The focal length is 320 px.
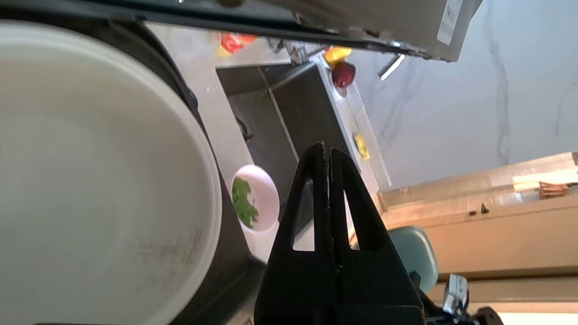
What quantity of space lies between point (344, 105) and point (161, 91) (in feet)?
3.01

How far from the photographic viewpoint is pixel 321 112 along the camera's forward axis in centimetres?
110.4

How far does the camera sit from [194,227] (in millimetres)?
333

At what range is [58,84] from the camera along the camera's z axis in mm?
271

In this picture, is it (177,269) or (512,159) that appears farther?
(512,159)

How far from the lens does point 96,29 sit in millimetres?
274

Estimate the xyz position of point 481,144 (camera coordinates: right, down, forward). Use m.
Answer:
(0.622, -0.057, 1.019)

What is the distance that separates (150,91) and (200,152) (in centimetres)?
7.8

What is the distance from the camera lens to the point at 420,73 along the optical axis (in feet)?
3.43

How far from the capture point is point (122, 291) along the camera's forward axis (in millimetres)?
285

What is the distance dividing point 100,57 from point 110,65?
0.01m

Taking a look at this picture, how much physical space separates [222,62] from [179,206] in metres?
0.47

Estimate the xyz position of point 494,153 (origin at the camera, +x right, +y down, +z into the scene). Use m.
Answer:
(0.658, -0.030, 1.010)

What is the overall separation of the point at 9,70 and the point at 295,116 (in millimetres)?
955

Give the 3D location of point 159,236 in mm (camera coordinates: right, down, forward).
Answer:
(-134, 77, 331)

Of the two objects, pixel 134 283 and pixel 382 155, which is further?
pixel 382 155

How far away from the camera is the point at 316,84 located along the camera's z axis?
1087 millimetres

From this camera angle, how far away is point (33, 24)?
234mm

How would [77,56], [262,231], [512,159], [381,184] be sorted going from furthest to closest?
[381,184]
[512,159]
[262,231]
[77,56]

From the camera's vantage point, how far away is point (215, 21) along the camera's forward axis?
29.8 cm

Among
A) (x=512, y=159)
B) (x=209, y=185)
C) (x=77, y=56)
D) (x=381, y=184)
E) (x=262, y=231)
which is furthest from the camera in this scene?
(x=381, y=184)

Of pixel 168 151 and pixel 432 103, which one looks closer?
pixel 168 151

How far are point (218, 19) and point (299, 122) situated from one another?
2.838ft
